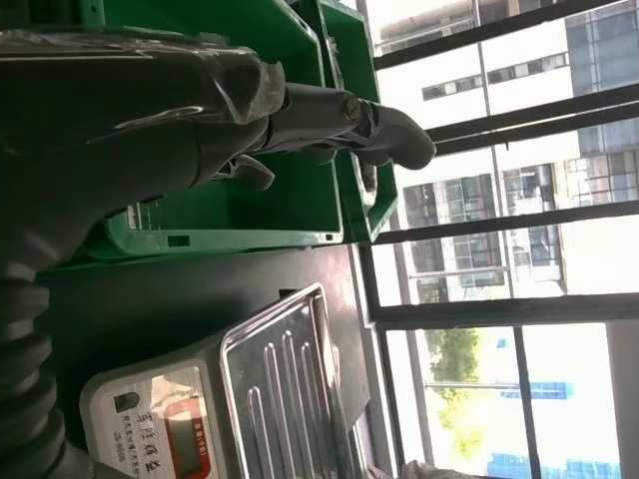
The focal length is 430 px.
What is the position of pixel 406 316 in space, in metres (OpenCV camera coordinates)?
(0.495, 0.441, 2.461)

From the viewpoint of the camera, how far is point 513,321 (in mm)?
2128

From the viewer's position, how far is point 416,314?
2.426 metres

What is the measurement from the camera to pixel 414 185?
245.3cm

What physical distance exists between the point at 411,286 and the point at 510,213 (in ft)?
2.162

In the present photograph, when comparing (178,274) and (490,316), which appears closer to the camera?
(178,274)

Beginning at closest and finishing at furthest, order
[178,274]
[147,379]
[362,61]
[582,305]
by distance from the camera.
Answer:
[147,379] < [178,274] < [362,61] < [582,305]

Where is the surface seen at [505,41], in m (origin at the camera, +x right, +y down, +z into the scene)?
(0.970, -1.035, 2.269)

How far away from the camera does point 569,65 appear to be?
2170 mm

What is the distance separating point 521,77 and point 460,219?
0.788m

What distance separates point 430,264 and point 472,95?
37.34 inches

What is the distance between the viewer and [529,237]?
2218 mm

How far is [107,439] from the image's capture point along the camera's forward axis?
0.296 metres

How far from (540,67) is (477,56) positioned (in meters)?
0.317

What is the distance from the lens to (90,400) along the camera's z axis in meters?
0.291

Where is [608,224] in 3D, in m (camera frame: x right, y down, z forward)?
(1.371, -0.073, 2.069)

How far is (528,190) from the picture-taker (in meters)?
2.231

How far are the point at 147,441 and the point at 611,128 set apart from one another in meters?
2.453

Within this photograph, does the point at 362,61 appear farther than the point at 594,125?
No

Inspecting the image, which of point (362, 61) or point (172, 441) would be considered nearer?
point (172, 441)

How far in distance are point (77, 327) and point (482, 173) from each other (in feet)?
7.520

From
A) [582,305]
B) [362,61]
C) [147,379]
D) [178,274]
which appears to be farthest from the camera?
[582,305]

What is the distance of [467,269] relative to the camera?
92.82 inches
